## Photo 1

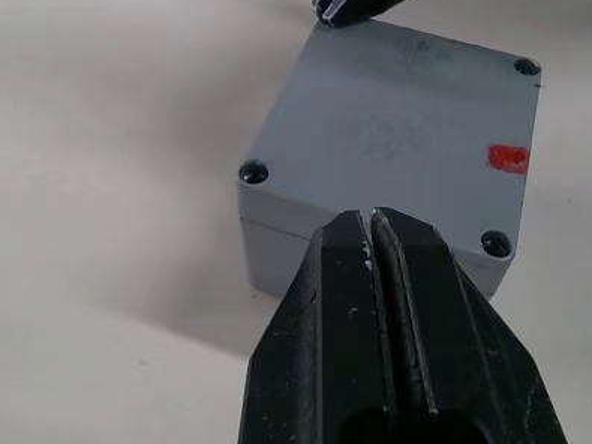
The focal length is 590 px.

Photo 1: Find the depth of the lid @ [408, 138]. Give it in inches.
6.3
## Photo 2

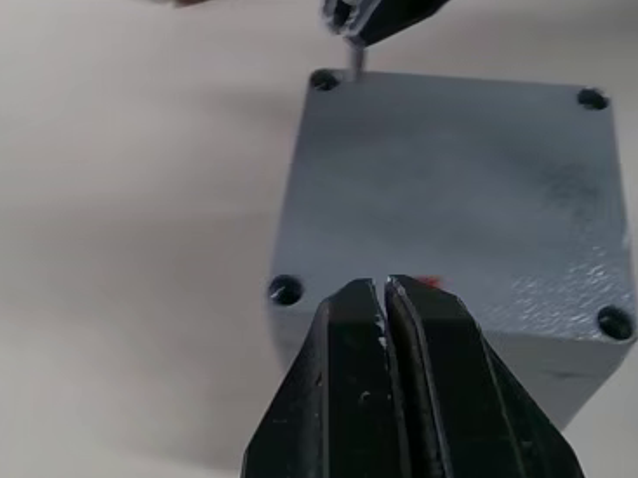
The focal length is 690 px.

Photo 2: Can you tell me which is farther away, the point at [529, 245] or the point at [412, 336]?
point at [529, 245]
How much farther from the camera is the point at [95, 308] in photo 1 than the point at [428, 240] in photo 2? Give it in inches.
2.0
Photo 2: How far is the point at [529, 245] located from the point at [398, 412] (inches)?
3.3
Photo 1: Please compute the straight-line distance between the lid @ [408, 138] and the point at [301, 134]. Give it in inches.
1.1
